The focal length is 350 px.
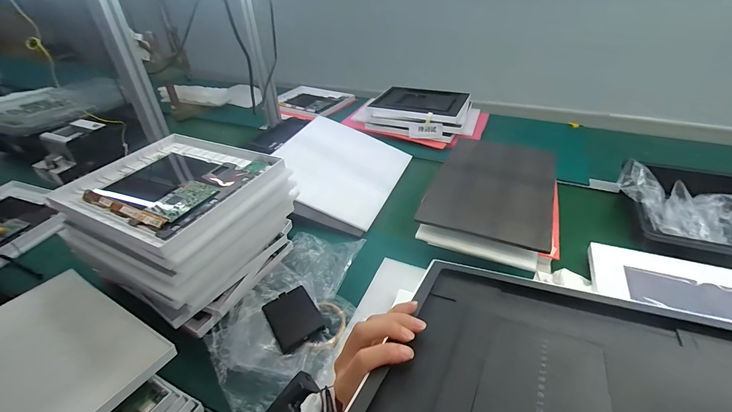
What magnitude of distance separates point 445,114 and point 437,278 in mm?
783

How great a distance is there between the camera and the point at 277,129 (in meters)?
1.200

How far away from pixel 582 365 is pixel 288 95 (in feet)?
4.959

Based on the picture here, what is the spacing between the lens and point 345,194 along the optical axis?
866 mm

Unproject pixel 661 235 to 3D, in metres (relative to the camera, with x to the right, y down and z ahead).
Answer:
(0.564, 0.056, 0.666)

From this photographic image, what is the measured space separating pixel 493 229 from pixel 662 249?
334 mm

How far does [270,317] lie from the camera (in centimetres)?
62.2

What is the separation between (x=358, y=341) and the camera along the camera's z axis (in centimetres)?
29.8

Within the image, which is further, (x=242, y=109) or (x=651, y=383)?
(x=242, y=109)

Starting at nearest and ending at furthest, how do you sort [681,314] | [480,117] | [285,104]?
[681,314]
[480,117]
[285,104]

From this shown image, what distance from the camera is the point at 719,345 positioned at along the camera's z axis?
0.930 ft

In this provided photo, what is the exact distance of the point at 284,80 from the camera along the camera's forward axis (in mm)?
1787

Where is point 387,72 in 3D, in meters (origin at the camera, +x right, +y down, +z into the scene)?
(0.151, -0.948, 2.482)

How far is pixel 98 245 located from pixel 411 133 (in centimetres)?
84.2

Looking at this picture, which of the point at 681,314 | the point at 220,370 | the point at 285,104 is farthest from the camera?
the point at 285,104

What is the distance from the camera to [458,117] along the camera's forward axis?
1055 millimetres

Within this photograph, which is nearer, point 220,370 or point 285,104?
point 220,370

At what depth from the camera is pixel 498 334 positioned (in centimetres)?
30.6

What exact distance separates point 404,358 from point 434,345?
1.39 inches

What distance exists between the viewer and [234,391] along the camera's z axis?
1.732 ft

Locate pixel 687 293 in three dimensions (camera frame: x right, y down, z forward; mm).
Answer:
(549, 150, 594)

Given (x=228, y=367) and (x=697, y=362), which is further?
(x=228, y=367)

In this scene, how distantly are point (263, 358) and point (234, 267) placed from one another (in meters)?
0.158
